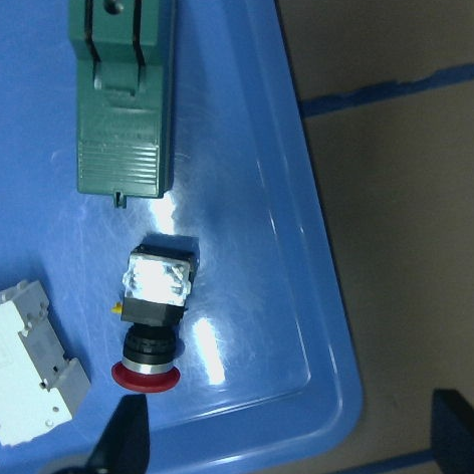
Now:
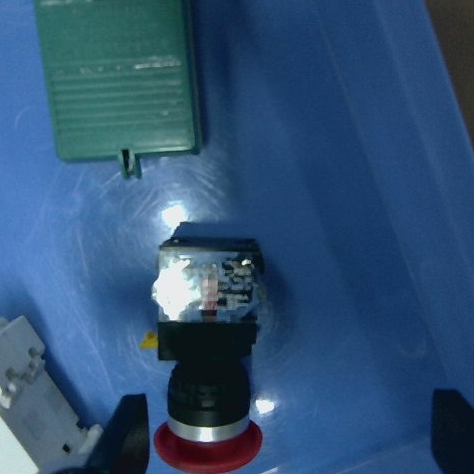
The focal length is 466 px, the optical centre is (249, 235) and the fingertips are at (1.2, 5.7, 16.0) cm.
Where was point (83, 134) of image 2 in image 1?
[95, 179]
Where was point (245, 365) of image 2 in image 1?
[174, 330]
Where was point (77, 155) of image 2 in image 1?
[89, 190]
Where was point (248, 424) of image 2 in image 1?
[172, 367]
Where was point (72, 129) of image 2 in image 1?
[88, 175]
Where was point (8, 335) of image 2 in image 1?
[30, 292]
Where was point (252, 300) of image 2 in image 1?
[183, 292]
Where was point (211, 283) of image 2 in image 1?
[160, 279]
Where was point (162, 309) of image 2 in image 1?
[127, 290]
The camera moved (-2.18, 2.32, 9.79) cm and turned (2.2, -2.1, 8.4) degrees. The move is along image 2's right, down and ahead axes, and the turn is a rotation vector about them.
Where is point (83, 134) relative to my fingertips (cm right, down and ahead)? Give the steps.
Same point in image 1: (95, 179)
Lens distortion: small
Corrected for the turn = (95, 179) rotated by (-2.2, 2.1, -8.4) degrees = (109, 219)
Shift in y = 219 - 134 = 85 px
Pixels from centre = 219 - 235 = -16 px
Depth = (focal length × move down - pixels from centre × move ahead) / shift = (466 × 2.32 - (-16) × 9.79) / 85 = (1081.12 - (-156.64)) / 85 = 1237.76 / 85 = 14.6 cm
Right of the camera = (x - centre x) × depth / focal length = (83 - 249) × 14.6 / 466 = -5.2 cm
Down from the camera = (y - centre y) × depth / focal length = (134 - 235) × 14.6 / 466 = -3.2 cm
From the fingertips = (right, down, depth) - fingertips = (-5.2, -3.2, 14.6) - (1.2, 5.7, 16.0) = (-6.4, -8.9, -1.4) cm
Between the fingers? no
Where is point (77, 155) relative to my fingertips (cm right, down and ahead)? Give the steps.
Same point in image 1: (89, 190)
Lens distortion: small
Corrected for the turn = (89, 190) rotated by (-2.2, 2.1, -8.4) degrees = (105, 231)
Shift in y = 231 - 155 = 76 px
Pixels from centre = 231 - 235 = -4 px
Depth = (focal length × move down - pixels from centre × move ahead) / shift = (466 × 2.32 - (-4) × 9.79) / 76 = (1081.12 - (-39.16)) / 76 = 1120.28 / 76 = 14.7 cm
Right of the camera = (x - centre x) × depth / focal length = (77 - 249) × 14.7 / 466 = -5.4 cm
Down from the camera = (y - centre y) × depth / focal length = (155 - 235) × 14.7 / 466 = -2.5 cm
From the fingertips = (right, down, depth) - fingertips = (-5.4, -2.5, 14.7) - (1.2, 5.7, 16.0) = (-6.6, -8.2, -1.3) cm
Between the fingers? no
